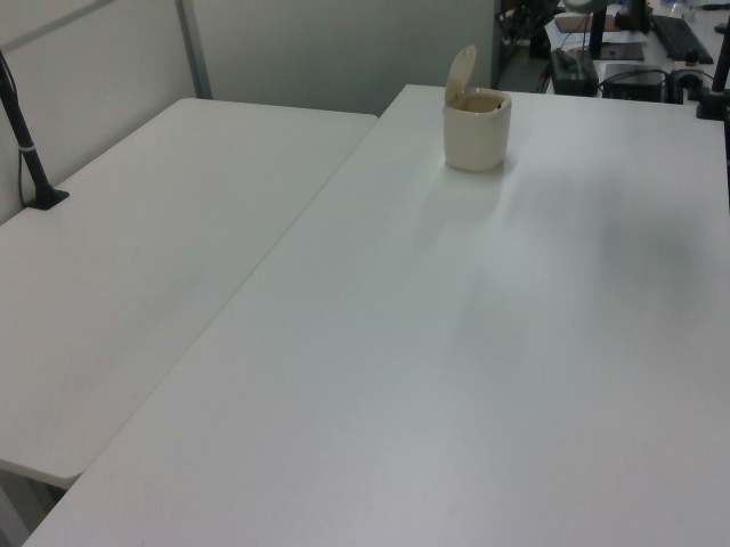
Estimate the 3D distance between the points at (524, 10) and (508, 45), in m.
0.095
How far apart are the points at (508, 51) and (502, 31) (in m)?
0.087
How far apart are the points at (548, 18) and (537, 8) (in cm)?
9.2
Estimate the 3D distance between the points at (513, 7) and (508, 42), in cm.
8.4
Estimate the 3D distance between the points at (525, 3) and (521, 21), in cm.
4.5
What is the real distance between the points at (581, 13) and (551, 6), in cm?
15.5
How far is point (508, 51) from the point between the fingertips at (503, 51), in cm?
1.0
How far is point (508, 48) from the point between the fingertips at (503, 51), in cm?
2.5
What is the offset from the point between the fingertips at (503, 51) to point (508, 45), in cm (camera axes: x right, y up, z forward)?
0.3, 0.4, -2.8
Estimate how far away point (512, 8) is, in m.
1.241
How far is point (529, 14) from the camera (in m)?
1.249
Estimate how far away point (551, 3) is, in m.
1.202
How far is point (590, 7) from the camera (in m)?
1.039
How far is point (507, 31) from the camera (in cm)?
126.6
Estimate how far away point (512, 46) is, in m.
1.327
